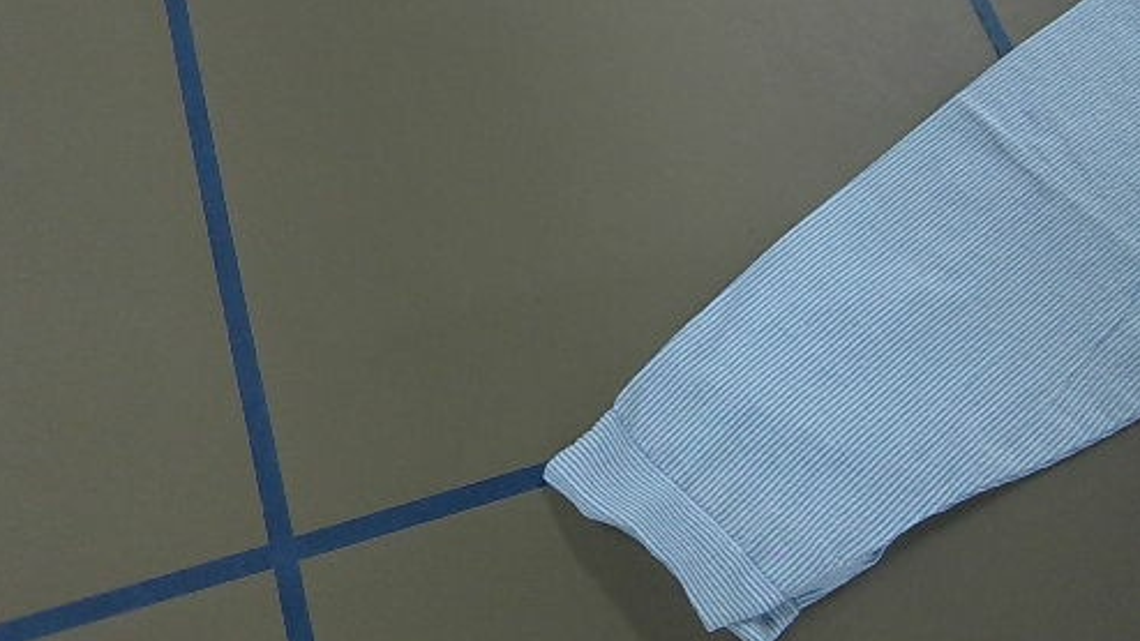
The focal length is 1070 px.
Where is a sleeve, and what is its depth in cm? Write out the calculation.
Location: (1118, 215)
Endpoints: (925, 123), (1132, 421)
Size in the image = √((1132 − 925)² + (421 − 123)²) = 363 px
Real size ≈ 16.9 cm
Depth = focal length × real size / size in the image = 1070 × 16.9 / 363 = 49.8 cm
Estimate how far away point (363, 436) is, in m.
0.460
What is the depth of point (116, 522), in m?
0.440
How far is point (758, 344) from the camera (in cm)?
48.7
